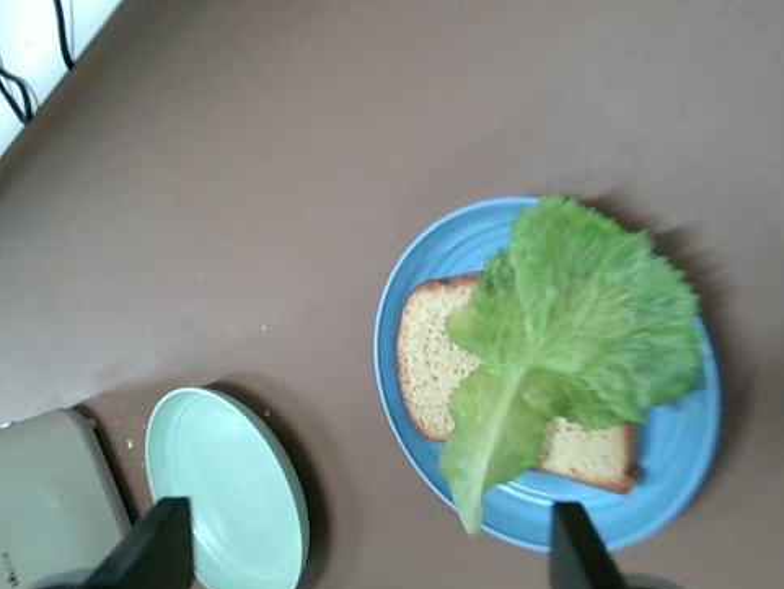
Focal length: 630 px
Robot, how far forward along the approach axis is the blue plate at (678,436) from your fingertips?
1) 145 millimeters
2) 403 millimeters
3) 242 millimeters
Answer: 1
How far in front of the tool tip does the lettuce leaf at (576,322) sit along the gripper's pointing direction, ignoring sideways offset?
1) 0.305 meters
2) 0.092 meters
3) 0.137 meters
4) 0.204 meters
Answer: 3
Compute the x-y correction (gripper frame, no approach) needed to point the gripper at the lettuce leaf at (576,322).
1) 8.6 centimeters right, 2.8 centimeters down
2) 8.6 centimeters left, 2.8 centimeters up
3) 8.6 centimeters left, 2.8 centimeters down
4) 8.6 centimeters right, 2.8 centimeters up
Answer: 4
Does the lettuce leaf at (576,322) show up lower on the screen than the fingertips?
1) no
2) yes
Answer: 1
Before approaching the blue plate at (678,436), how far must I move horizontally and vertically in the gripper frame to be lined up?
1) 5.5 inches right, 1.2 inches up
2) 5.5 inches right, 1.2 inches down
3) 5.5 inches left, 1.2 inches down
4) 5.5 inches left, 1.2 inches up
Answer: 2
